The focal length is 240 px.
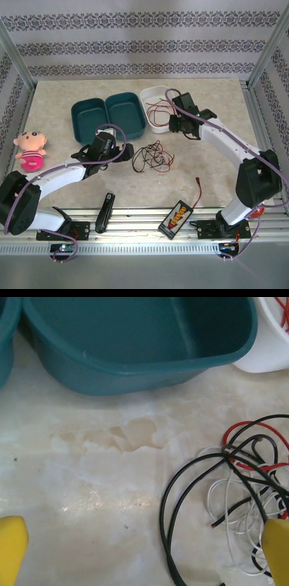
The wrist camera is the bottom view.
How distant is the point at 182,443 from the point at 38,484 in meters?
0.12

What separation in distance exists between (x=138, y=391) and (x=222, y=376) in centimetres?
9.7

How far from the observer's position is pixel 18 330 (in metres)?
0.17

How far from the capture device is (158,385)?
0.18 meters

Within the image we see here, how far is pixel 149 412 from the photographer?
0.20 metres

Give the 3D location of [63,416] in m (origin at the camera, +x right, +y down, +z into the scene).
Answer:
(-0.058, -0.018, 0.169)

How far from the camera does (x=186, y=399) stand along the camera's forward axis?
21.7 cm

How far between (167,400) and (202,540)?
0.12m

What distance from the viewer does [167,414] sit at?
20.5cm

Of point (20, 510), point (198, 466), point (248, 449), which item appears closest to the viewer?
point (20, 510)

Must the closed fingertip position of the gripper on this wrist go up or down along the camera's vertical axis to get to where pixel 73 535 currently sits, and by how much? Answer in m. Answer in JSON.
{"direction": "down", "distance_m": 0.027}

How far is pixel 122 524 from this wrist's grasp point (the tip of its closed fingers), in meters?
0.08

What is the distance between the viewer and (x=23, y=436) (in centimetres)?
15.5

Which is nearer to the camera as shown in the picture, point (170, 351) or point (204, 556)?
point (204, 556)

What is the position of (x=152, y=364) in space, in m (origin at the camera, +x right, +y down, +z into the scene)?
(0.004, -0.041, 0.128)

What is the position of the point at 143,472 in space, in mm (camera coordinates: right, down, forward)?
(-1, 24, 184)

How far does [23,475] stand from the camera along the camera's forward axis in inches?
5.92

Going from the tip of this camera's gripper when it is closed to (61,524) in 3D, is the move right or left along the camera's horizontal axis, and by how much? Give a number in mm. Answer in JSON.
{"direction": "left", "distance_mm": 54}

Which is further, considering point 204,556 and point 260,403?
point 260,403

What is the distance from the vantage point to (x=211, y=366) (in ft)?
0.49

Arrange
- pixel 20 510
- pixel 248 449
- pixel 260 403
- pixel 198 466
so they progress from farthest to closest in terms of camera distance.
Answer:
pixel 260 403, pixel 248 449, pixel 198 466, pixel 20 510

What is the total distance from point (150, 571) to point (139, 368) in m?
0.14

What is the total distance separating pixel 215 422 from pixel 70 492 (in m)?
0.14

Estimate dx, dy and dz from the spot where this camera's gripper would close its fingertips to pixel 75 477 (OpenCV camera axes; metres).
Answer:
(-0.047, -0.010, 0.070)

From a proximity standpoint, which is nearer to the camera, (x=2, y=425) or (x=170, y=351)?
(x=2, y=425)

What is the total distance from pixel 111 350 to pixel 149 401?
0.05 meters

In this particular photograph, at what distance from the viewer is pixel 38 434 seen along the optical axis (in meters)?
0.16
